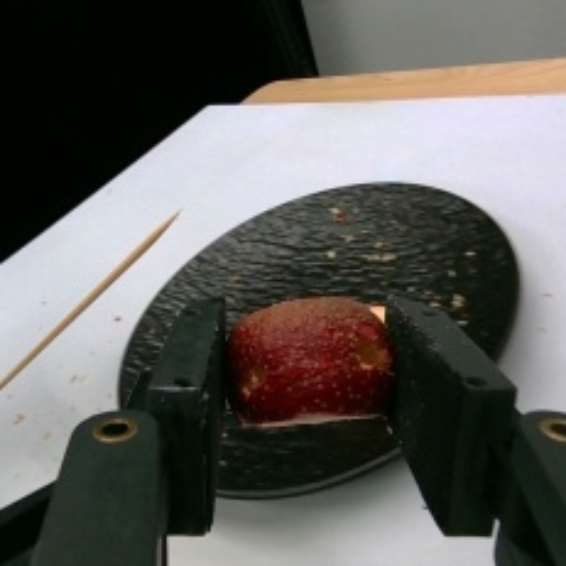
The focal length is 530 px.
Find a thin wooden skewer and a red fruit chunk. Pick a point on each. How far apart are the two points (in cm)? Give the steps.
Thin wooden skewer: pixel (143, 248), depth ≈ 44.8 cm
Red fruit chunk: pixel (307, 349), depth ≈ 8.6 cm
Offset in the image plane ≈ 11.5 cm
Depth offset = 44.8 - 8.6 = 36.2 cm
Total distance = √(offset in the image plane² + depth offset²) = √(11.5² + 36.2²) = 38.0 cm
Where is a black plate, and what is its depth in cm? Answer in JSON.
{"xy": [366, 241], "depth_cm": 30.2}
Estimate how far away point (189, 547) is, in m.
0.223
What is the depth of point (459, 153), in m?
0.350
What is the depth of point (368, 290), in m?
0.275
